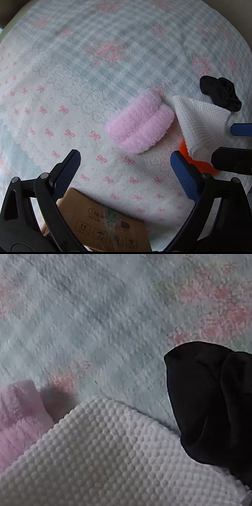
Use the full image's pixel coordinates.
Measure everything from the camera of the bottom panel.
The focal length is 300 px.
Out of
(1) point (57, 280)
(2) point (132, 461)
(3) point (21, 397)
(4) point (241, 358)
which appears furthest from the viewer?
(1) point (57, 280)

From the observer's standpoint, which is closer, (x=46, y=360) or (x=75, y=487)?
(x=75, y=487)

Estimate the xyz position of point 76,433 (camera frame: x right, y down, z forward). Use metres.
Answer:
(-0.025, 0.027, 0.143)

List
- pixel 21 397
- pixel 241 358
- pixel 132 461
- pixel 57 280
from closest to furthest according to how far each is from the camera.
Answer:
pixel 241 358
pixel 132 461
pixel 21 397
pixel 57 280

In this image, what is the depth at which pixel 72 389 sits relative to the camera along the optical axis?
6.96 inches

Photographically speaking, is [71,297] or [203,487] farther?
[71,297]

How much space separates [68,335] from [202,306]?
3.18 inches

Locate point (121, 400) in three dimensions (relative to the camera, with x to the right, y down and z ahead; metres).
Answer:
(-0.003, 0.011, 0.162)

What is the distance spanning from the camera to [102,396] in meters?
0.164

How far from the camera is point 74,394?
176 millimetres

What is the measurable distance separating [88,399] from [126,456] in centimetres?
4.7

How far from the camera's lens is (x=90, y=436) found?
14.4 cm

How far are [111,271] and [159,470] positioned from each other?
115 mm

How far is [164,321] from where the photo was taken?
153 mm

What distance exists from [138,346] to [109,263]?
0.185 ft

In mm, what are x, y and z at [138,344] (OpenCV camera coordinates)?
(7, -19, 158)

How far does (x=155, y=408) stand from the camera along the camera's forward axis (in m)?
0.153

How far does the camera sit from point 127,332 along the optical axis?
0.161 meters

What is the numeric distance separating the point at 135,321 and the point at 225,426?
0.255 feet

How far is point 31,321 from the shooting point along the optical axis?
192 mm

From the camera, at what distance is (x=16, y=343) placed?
0.198 metres

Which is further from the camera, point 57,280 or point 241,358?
point 57,280

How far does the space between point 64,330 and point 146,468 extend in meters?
0.098
